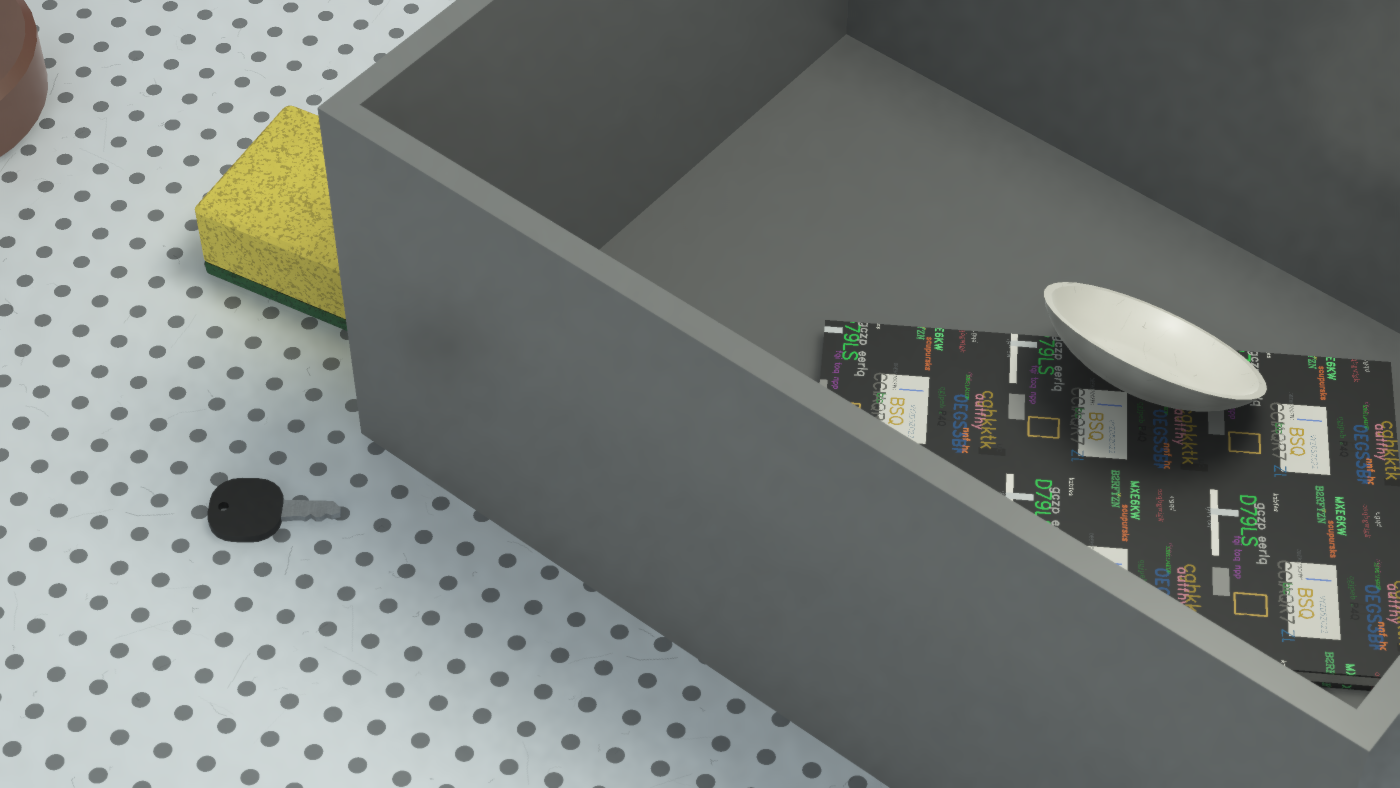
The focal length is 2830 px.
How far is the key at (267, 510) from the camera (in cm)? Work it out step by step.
True span ≈ 4.8 cm
Opposite edges: (208, 510), (340, 510)
Span in pixels = 340 − 208 = 132 px
Distance from the camera = focal length × true span ÷ span in pixels = 2830 × 4.8 ÷ 132 = 102.9 cm
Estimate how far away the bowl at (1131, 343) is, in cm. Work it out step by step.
True span ≈ 8.2 cm
Opposite edges: (1045, 301), (1248, 402)
Span in pixels = √((1248 − 1045)² + (402 − 301)²) = 227 px
Distance from the camera = focal length × true span ÷ span in pixels = 2830 × 8.2 ÷ 227 = 102.2 cm
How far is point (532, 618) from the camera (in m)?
1.014
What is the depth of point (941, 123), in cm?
117.5
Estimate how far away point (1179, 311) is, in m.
1.107
